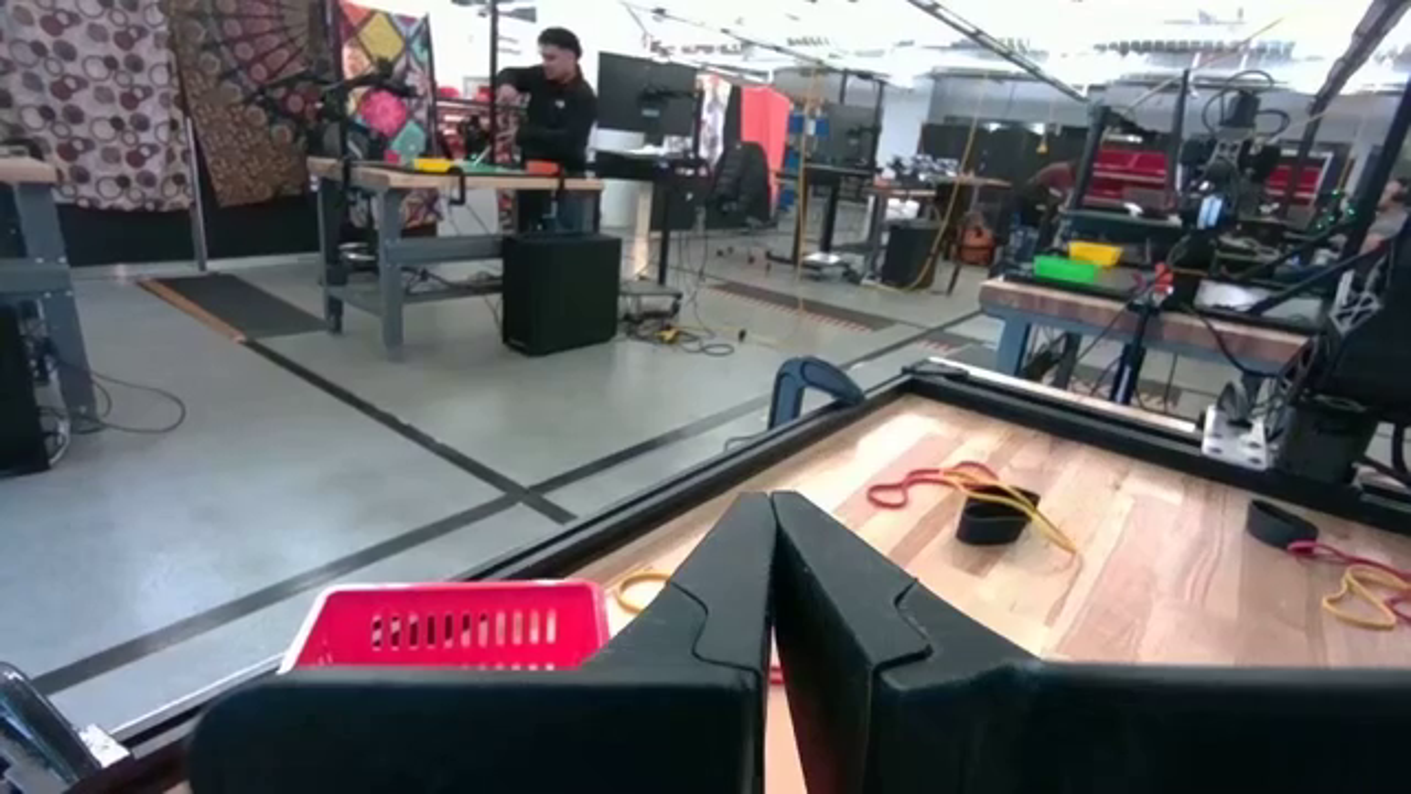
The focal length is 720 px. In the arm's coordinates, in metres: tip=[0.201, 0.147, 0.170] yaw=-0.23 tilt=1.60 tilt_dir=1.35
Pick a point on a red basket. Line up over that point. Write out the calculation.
Red basket: at (477, 625)
Spot straight below the gripper: below the image
Gap right in the image ≈ -0.098 m
Gap up in the image ≈ 0.152 m
Image right, in the arm's axes = (cos(yaw), sin(yaw)) = (cos(-0.23), sin(-0.23)) = (0.974, -0.228)
Image up, in the arm's axes = (-sin(yaw), cos(yaw)) = (0.228, 0.974)
Move = gap right × image right + gap up × image up = -0.098 × (0.974, -0.228) + 0.152 × (0.228, 0.974) = (-0.061, 0.170) m
New position = tip + move = (0.201, 0.147) + (-0.061, 0.170) = (0.140, 0.317) m
Distance to move = √((-0.061)² + 0.170²) = 0.181 m
Lined up already (within 0.02 m)? 0.181 ≥ 0.02, so no
